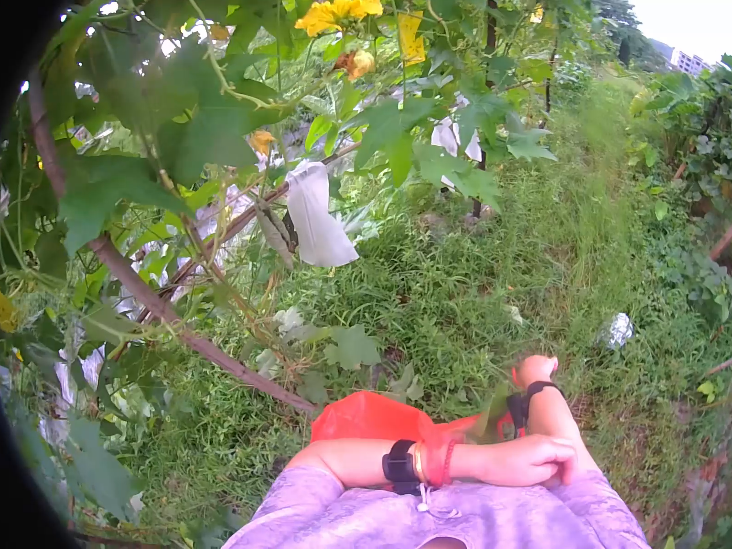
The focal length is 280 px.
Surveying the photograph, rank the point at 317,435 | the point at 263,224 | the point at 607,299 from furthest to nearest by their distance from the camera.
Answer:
1. the point at 607,299
2. the point at 263,224
3. the point at 317,435

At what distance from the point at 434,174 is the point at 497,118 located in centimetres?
22.5

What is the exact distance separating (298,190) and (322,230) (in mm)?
126

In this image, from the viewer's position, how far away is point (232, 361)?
0.58m

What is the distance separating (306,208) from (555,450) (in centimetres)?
62.7

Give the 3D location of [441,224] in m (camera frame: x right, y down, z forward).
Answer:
(0.438, -0.295, 1.595)

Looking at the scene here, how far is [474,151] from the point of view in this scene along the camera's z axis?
3.238ft

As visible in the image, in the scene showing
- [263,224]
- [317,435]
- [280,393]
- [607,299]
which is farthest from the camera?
[607,299]

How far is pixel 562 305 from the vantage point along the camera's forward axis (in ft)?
4.53

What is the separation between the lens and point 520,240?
1.57 metres

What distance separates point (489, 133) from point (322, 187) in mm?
440

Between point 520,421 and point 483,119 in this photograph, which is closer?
point 520,421

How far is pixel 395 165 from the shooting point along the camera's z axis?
0.58 meters

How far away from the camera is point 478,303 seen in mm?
1319

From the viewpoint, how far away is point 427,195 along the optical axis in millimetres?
1630

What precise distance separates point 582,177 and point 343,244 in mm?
2590

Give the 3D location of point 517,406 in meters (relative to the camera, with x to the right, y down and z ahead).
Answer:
(0.268, 0.246, 0.421)

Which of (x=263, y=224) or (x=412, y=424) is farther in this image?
(x=263, y=224)

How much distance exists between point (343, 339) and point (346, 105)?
2.332ft

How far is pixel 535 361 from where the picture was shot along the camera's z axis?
20.16 inches

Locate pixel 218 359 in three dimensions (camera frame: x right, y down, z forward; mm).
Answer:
(-327, 181, 534)

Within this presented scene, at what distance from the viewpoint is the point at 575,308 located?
1.25m
